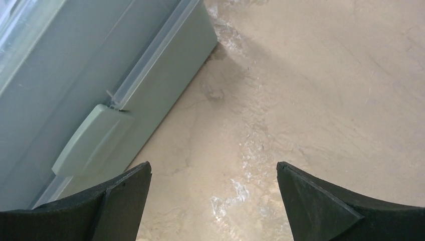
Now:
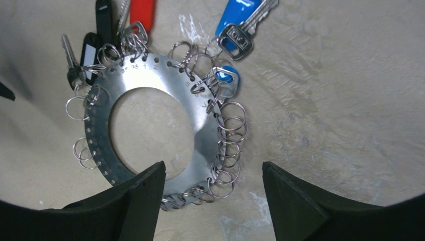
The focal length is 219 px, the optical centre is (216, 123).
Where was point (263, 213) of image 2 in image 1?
[237, 192]
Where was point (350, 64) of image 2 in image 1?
[283, 105]
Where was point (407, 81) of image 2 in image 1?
[310, 114]
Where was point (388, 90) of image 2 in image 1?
[302, 118]
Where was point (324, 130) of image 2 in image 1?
[271, 140]
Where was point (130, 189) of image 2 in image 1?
on the gripper
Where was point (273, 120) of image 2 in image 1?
[244, 134]
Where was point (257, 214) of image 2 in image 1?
[234, 194]
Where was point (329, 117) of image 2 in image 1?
[274, 133]
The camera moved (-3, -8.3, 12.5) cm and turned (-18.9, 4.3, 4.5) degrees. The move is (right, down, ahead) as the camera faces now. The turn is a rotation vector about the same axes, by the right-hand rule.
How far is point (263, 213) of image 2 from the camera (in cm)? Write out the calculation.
Match in image 1: (237, 192)
Lens distortion: small
Without the rotation = (237, 192) rotated by (18.9, -4.3, -4.5) degrees = (222, 116)
Shift in y = 116 - 213 = -97 px
Pixels from centre = 116 - 123 = -7 px
Depth = (focal length × move down - pixels from centre × move ahead) / shift = (219 × (-8.3) - (-7) × 12.5) / (-97) = (-1817.7 - (-87.5)) / (-97) = -1730.2 / (-97) = 17.8 cm
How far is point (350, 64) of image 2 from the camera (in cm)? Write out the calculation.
Match in image 1: (283, 105)
Lens distortion: small
Without the rotation = (283, 105) rotated by (18.9, -4.3, -4.5) degrees = (266, 23)
Shift in x = 266 - 350 = -84 px
Pixels from centre = 266 - 216 = 50 px
Depth = (focal length × move right - pixels from centre × move ahead) / shift = (219 × (-3) - 50 × 12.5) / (-84) = (-657 - 625) / (-84) = -1282 / (-84) = 15.3 cm
